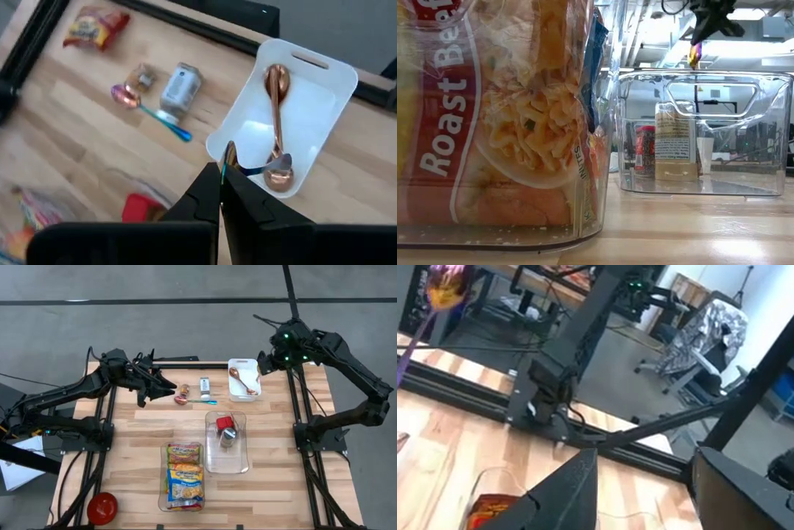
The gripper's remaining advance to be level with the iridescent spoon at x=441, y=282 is 27.7cm.
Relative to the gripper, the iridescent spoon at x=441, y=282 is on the left.
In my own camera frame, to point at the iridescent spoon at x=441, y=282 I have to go up.
